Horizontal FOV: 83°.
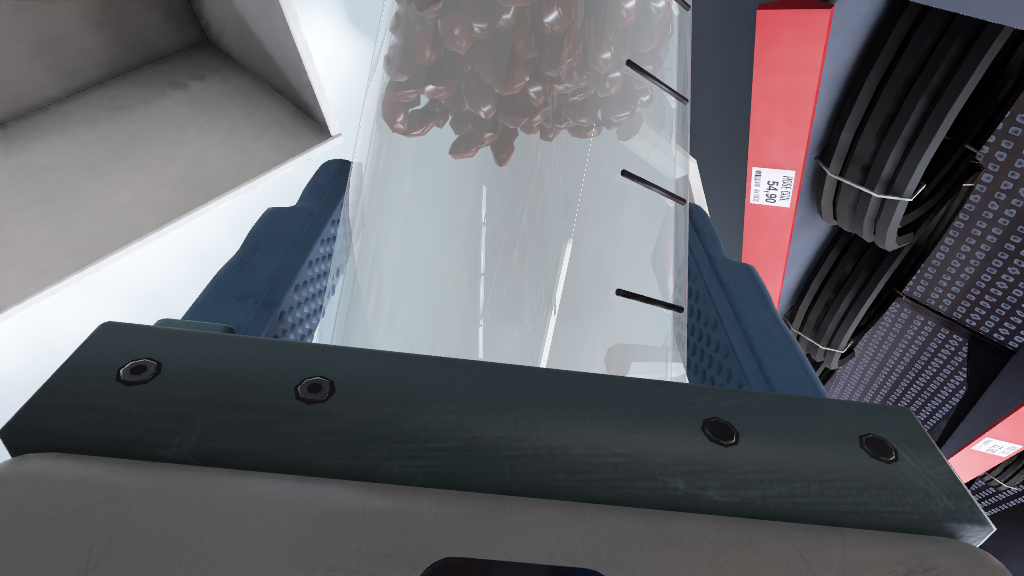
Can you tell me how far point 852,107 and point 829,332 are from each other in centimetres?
34.9

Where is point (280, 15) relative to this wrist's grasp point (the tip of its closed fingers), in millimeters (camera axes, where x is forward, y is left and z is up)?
(30, 77, 69)

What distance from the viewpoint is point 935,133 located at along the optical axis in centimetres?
41.5

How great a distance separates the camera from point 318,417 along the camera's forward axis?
0.068 metres

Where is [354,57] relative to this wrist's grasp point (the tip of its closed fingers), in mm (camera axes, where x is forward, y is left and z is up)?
(191, 96, 119)

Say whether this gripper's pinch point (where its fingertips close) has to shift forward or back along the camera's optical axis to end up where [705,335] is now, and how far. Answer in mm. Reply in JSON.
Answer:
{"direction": "back", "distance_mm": 41}

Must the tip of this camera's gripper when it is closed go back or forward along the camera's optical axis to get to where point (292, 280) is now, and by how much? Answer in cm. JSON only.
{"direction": "back", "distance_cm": 5.3}

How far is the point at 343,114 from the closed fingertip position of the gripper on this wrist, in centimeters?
24.9

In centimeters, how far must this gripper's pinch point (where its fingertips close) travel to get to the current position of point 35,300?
15.5

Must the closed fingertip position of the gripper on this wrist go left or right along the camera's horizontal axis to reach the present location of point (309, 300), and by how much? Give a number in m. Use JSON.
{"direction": "left", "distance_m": 0.041}

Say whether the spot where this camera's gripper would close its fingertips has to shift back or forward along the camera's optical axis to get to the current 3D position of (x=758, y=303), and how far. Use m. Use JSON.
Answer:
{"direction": "back", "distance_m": 0.041}

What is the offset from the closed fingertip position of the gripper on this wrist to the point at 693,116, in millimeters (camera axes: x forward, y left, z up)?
(449, -189, 158)

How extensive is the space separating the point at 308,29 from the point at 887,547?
0.351 metres

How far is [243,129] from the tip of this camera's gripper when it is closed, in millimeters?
137

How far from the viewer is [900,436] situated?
7.7cm

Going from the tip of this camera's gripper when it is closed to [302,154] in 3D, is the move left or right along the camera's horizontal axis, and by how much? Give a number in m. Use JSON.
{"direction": "left", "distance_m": 0.079}

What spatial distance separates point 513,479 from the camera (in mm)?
64

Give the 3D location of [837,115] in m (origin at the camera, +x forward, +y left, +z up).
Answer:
(0.479, -0.266, 0.141)

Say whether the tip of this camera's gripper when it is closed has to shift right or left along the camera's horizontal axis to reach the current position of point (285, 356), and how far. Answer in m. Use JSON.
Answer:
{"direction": "left", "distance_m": 0.029}

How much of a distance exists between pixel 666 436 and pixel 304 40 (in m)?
0.185
